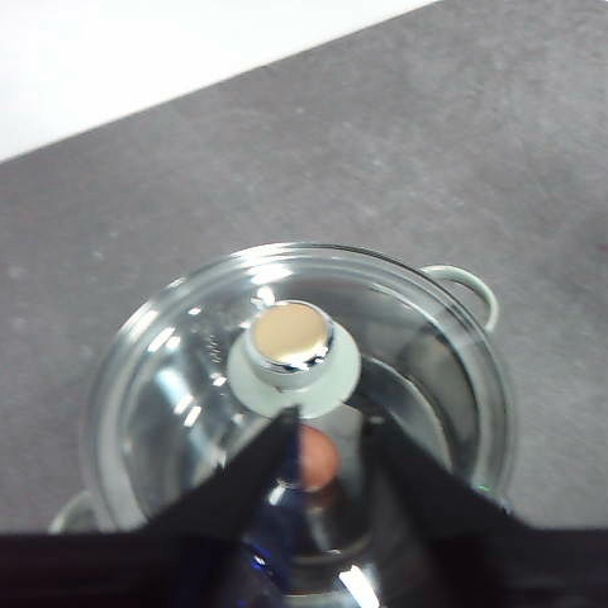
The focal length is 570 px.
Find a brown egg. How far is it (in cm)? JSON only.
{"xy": [317, 449], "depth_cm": 35.6}
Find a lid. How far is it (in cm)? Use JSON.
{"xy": [331, 329], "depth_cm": 28.4}
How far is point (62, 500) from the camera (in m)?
0.427
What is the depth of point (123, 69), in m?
0.683
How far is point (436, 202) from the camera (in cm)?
62.1
